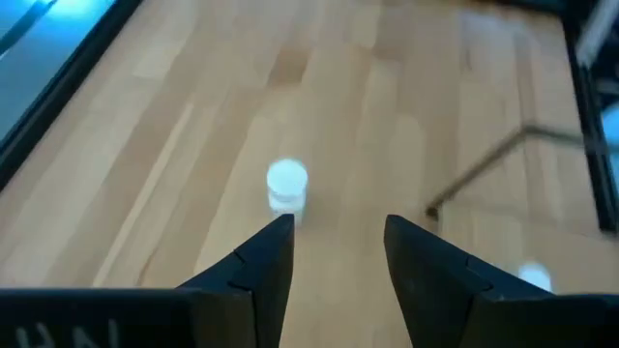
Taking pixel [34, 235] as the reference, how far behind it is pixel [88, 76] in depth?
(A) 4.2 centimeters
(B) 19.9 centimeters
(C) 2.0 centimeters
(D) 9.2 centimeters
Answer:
(D) 9.2 centimeters
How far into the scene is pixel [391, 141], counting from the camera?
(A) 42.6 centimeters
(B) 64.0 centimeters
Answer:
(A) 42.6 centimeters
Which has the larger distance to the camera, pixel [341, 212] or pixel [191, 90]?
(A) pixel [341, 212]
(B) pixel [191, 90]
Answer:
(B) pixel [191, 90]
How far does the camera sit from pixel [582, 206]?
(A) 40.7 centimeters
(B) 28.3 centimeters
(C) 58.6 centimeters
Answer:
(A) 40.7 centimeters
